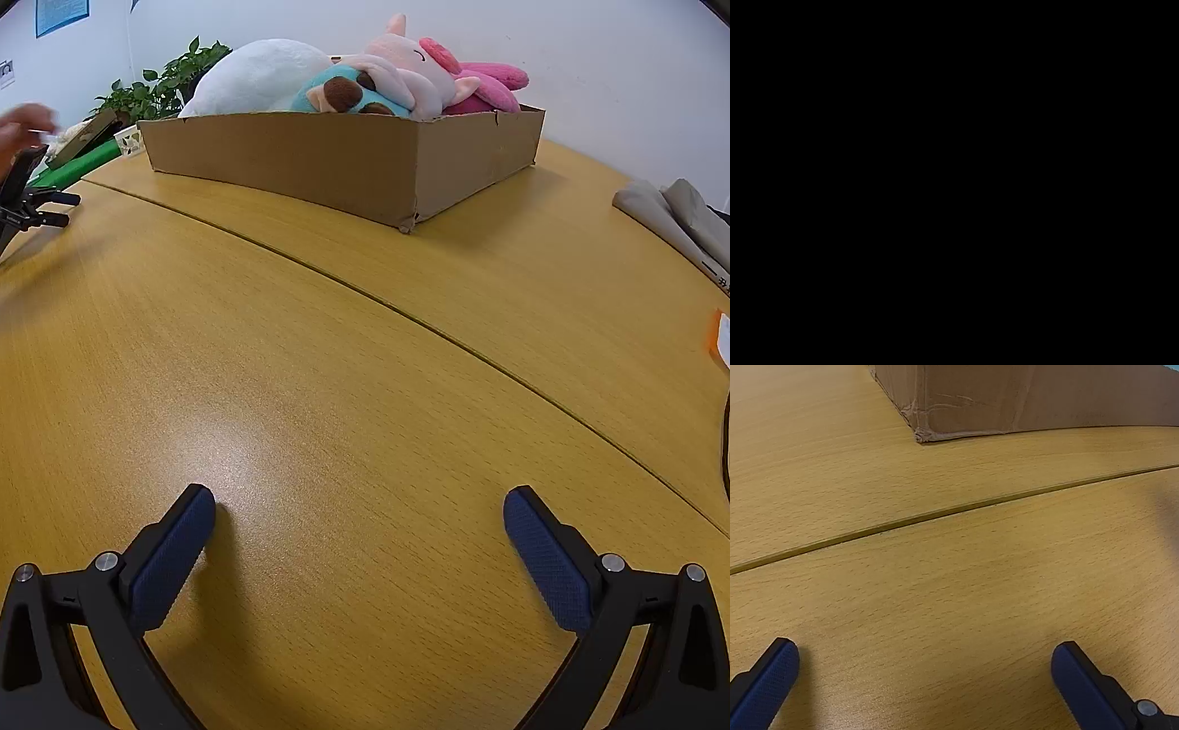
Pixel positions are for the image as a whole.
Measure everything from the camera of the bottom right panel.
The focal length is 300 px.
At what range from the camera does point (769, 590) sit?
0.129 meters

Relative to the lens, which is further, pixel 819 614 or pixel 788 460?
pixel 788 460

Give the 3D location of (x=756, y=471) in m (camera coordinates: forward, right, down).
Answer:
(0.170, -0.133, -0.054)

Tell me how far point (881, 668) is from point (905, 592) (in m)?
0.038

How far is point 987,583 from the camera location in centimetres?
14.7

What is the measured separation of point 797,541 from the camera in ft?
0.474

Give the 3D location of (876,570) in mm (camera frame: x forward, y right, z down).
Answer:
(143, -37, 11)

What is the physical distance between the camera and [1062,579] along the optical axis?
0.511 ft

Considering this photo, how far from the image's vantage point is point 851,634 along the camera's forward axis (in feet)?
0.409

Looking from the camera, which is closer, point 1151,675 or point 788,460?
point 1151,675

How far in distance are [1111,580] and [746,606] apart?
0.201 metres

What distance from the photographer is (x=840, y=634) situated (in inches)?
4.89

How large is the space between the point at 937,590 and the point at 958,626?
20 millimetres

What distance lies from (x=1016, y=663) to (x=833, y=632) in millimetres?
84

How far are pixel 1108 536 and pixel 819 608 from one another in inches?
6.94

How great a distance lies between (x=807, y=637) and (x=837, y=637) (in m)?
0.014

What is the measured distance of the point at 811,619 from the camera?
0.411ft

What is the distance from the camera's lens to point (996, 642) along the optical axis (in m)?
0.132

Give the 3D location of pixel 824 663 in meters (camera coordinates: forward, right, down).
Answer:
(0.116, -0.056, 0.051)

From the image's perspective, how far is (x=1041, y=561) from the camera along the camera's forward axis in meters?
0.159
